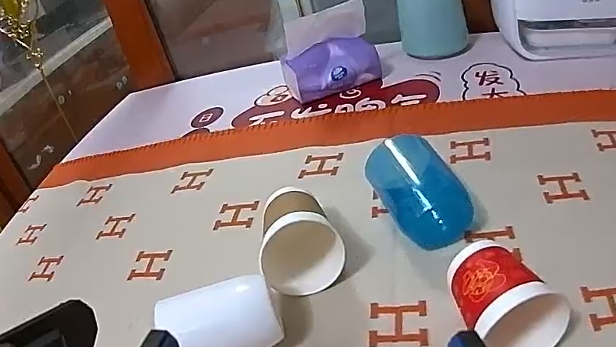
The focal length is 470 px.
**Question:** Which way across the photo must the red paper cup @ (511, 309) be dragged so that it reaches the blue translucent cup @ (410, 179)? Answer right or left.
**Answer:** left

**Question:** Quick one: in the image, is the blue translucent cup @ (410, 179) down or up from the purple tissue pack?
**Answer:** down

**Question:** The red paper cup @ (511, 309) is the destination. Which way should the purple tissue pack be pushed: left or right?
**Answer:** right

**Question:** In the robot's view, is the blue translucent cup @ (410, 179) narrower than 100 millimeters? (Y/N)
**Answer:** Y.

